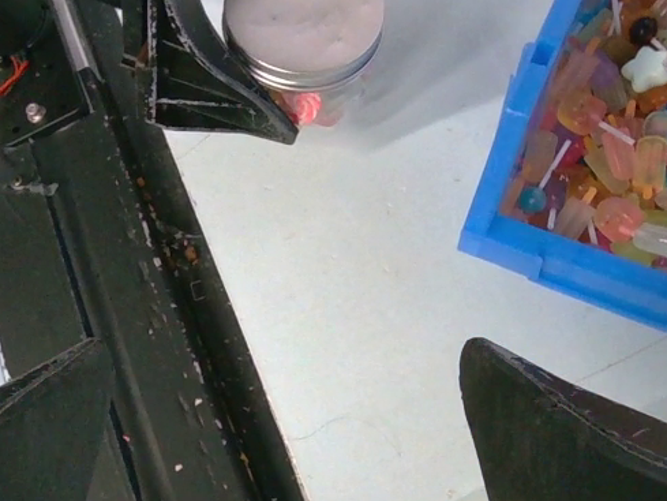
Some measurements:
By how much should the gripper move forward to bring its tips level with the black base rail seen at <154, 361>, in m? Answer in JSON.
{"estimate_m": 0.110}
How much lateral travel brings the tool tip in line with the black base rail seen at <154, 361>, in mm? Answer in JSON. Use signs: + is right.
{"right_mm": -80}
